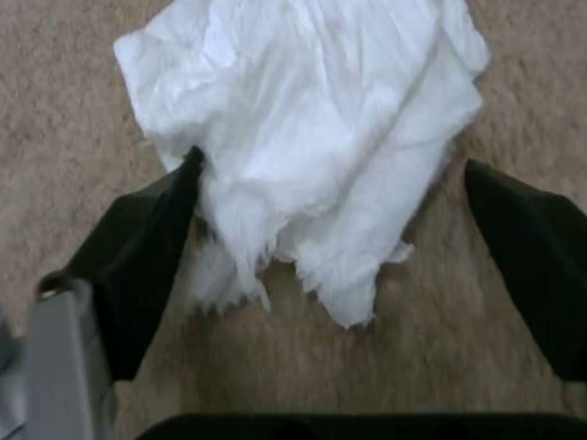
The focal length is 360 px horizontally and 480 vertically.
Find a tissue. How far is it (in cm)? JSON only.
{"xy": [307, 117], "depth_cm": 12.1}
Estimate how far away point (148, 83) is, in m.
0.128
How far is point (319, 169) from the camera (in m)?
0.115
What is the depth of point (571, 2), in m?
0.143
